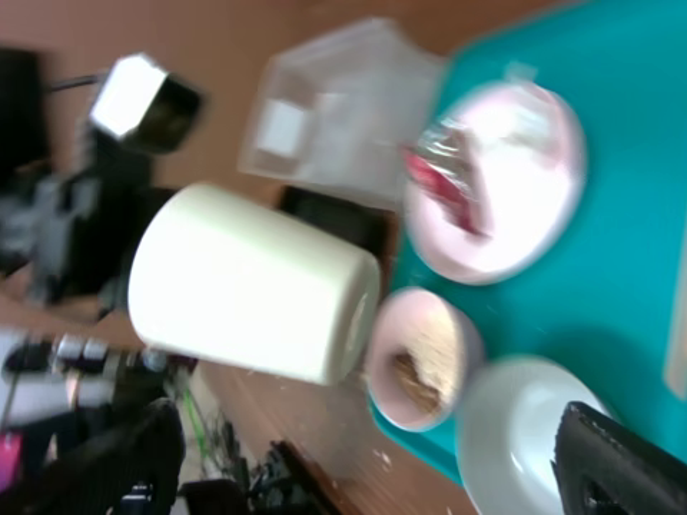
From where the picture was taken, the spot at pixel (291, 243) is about 0.199 meters away.
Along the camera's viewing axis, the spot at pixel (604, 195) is 0.334 meters out.
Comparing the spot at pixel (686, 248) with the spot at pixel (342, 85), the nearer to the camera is the spot at pixel (686, 248).
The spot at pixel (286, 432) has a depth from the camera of 0.638 meters.
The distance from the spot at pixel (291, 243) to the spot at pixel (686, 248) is 0.254 meters.
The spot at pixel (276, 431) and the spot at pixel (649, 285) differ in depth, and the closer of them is the spot at pixel (649, 285).
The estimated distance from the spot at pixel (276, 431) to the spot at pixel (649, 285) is 0.526 meters.
